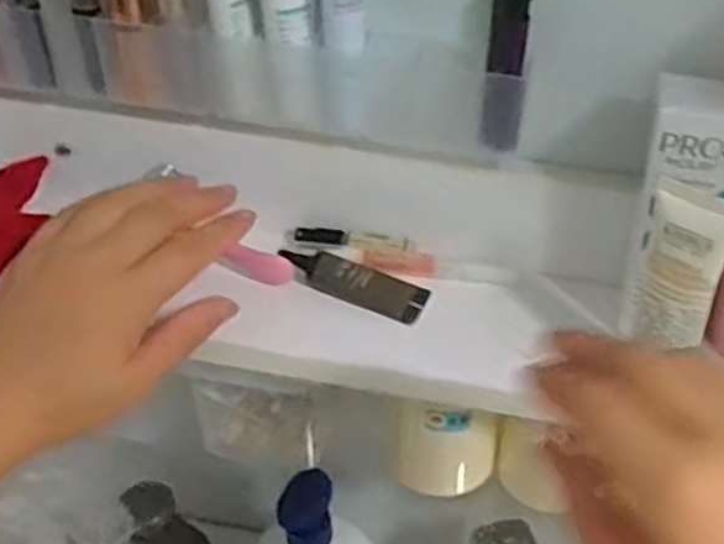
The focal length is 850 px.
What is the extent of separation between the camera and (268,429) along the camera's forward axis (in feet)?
1.600

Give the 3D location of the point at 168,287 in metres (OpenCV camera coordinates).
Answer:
(-0.084, 0.007, 0.386)

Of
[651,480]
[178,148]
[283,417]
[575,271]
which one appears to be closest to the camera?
[651,480]

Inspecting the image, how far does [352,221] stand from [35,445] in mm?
191

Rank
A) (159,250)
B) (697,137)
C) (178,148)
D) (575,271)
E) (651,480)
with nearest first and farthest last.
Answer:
(651,480)
(697,137)
(159,250)
(575,271)
(178,148)

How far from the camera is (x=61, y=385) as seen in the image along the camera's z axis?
0.362 meters

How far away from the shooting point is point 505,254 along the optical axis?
0.446 m

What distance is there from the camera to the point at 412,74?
1.345 feet

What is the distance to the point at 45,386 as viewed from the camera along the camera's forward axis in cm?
35.8

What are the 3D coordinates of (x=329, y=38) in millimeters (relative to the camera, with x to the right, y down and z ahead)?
(-14, -108, 398)

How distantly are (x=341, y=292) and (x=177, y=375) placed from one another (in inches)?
3.58

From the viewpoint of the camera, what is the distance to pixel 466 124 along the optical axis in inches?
16.62

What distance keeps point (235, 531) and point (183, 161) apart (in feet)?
0.990

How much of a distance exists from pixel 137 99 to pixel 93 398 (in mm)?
156

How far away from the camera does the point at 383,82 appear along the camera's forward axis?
1.340 feet

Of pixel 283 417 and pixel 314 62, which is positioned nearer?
pixel 314 62

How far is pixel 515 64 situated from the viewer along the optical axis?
390 mm

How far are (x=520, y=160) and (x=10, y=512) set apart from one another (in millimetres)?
358

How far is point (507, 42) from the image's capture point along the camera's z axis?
38.4cm

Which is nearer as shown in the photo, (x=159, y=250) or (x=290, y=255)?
(x=159, y=250)

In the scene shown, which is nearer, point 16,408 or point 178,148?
point 16,408

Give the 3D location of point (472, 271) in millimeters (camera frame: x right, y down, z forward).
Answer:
(60, 0, 455)
